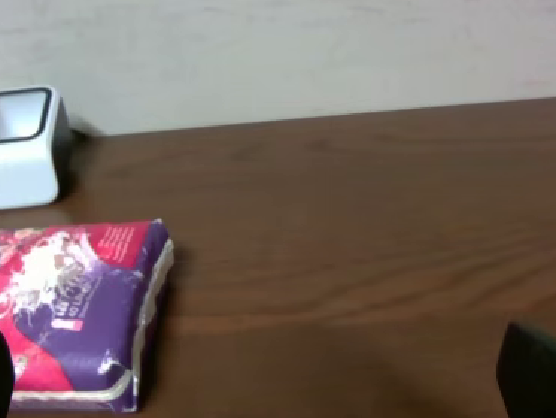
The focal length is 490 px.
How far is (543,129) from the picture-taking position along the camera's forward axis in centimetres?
55.1

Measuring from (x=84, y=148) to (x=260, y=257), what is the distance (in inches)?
12.40

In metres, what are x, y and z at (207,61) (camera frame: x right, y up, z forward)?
(-0.084, 0.175, 0.569)

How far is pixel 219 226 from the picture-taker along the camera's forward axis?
1.392ft

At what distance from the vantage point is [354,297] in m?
0.34

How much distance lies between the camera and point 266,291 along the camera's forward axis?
352 millimetres

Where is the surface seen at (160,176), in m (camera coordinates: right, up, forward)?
(-0.125, 0.034, 0.505)

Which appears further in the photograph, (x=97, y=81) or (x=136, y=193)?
(x=97, y=81)

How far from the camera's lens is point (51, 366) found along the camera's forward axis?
0.24 meters

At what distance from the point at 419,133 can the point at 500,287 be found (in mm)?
255

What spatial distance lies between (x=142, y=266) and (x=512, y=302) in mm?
243

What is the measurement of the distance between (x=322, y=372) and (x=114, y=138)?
427 mm

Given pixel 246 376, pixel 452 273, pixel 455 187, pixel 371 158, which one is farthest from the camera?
pixel 371 158

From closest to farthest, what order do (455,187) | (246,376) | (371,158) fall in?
1. (246,376)
2. (455,187)
3. (371,158)

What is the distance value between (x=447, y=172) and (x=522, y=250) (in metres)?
0.13

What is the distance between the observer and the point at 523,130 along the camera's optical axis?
550 millimetres

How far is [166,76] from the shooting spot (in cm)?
57.4

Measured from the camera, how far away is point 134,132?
60.8 cm

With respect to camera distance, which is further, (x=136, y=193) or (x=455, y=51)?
(x=455, y=51)

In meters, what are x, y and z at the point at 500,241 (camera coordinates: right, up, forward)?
(0.172, -0.025, 0.388)

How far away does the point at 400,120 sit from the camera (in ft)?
1.95

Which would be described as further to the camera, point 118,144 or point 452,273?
point 118,144

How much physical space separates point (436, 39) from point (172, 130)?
33.9 centimetres
